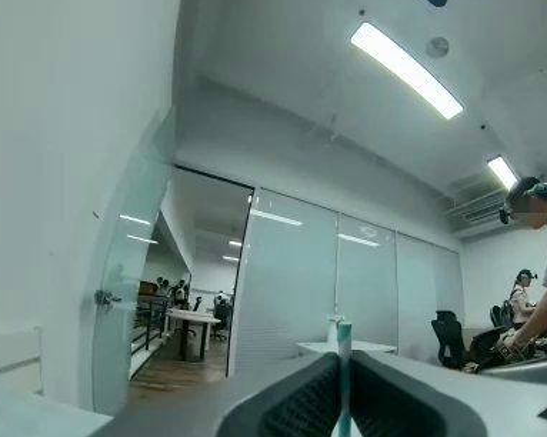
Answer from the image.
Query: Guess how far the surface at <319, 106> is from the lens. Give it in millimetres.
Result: 2499 millimetres
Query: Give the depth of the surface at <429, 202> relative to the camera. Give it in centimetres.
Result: 361.7 centimetres
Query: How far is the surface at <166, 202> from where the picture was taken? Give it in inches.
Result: 113.7 inches
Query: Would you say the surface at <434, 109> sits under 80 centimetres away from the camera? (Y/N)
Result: N
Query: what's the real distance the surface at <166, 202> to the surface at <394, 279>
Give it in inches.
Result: 130.5 inches
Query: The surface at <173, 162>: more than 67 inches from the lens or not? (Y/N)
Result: Y
